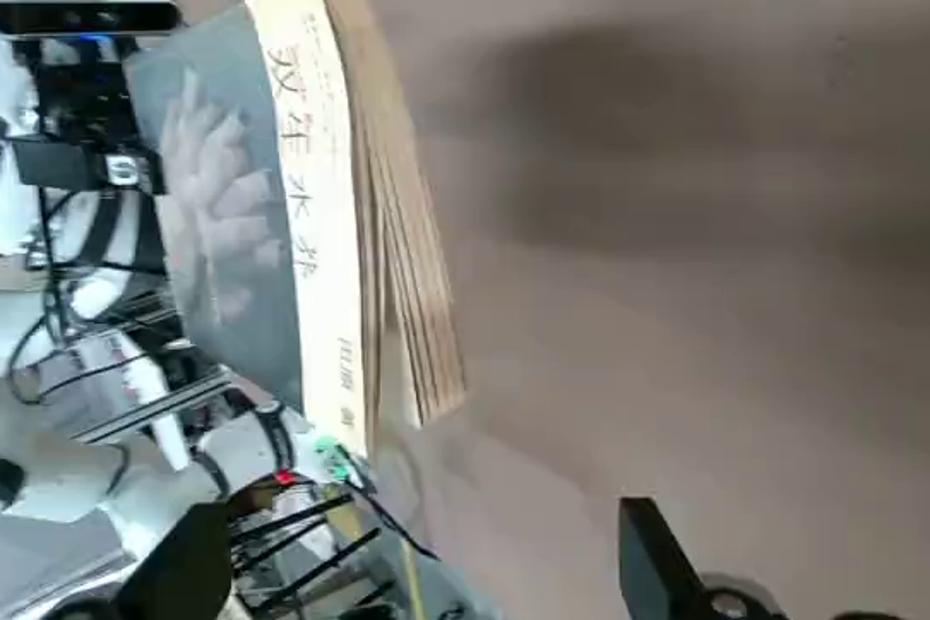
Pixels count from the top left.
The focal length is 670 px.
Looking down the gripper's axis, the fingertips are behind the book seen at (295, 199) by 5.2 inches.
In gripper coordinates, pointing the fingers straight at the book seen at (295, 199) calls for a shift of 2.5 inches to the left and 2.7 inches up.
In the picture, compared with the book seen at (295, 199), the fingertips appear lower.
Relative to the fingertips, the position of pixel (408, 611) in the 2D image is lower.
